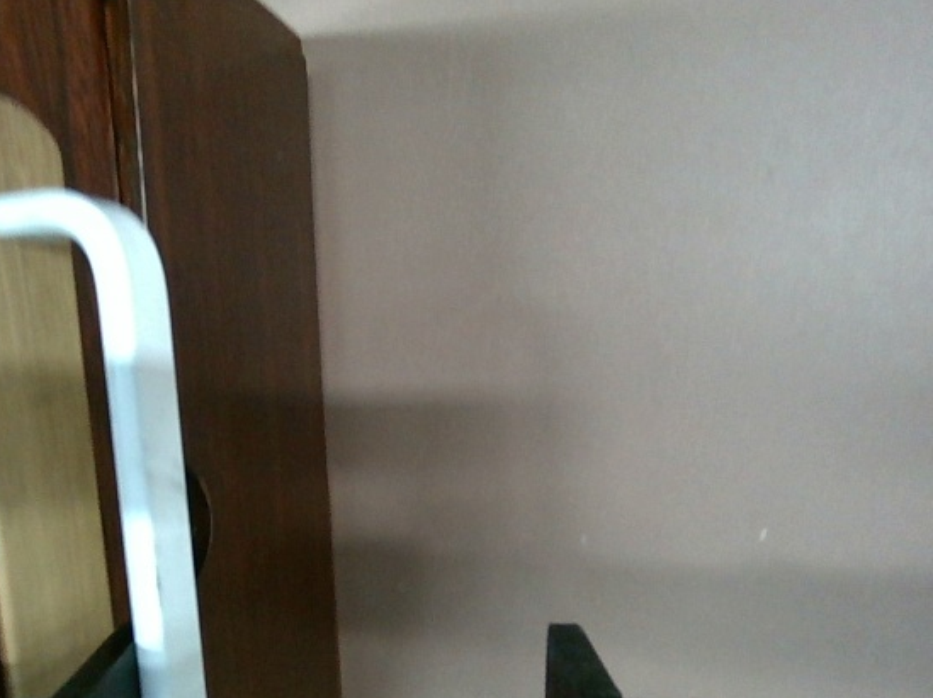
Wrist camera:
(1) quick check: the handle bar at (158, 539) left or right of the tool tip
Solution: Left!
